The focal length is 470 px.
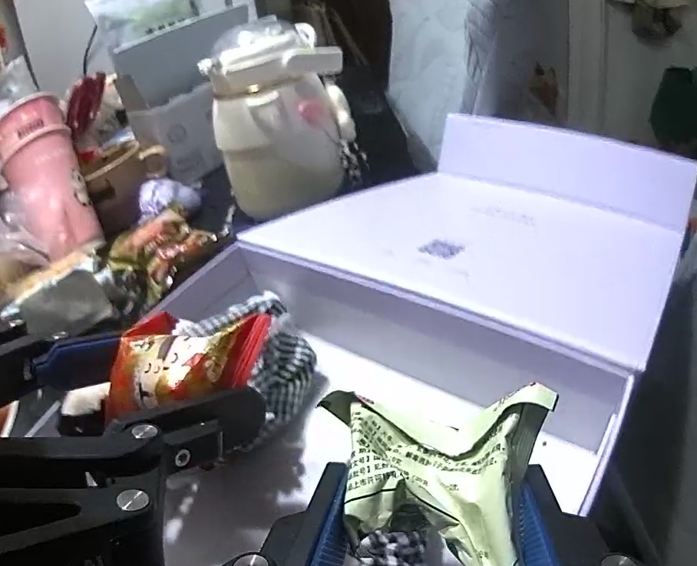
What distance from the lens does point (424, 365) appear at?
0.728ft

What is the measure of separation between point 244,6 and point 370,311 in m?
0.543

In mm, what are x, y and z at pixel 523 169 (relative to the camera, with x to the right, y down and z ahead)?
(140, -97, 366)

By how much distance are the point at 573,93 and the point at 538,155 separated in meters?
1.631

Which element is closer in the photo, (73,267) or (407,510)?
(407,510)

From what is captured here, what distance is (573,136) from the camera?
13.22 inches

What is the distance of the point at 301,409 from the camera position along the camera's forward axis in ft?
0.772

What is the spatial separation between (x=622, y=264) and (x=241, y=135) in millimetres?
279

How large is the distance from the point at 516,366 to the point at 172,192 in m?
0.380

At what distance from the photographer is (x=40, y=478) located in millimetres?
86

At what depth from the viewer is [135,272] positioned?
37.3 cm

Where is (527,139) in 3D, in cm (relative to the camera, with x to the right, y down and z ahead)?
(14.3, -12.4, 36.1)

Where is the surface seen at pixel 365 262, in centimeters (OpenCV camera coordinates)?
(0.8, -1.0, 22.9)

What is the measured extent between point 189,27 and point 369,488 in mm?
600

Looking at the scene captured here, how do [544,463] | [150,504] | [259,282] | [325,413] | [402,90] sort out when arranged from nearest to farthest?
[150,504] < [544,463] < [325,413] < [259,282] < [402,90]

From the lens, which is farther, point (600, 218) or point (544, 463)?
point (600, 218)

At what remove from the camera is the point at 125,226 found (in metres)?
0.485

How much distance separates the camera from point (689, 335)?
1.085 ft

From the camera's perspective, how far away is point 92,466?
0.305 ft

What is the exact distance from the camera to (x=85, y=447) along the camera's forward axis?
0.312 feet

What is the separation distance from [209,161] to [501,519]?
544 mm

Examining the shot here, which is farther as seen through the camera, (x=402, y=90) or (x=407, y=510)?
(x=402, y=90)

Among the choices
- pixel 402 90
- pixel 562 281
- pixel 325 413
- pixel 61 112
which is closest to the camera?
pixel 562 281
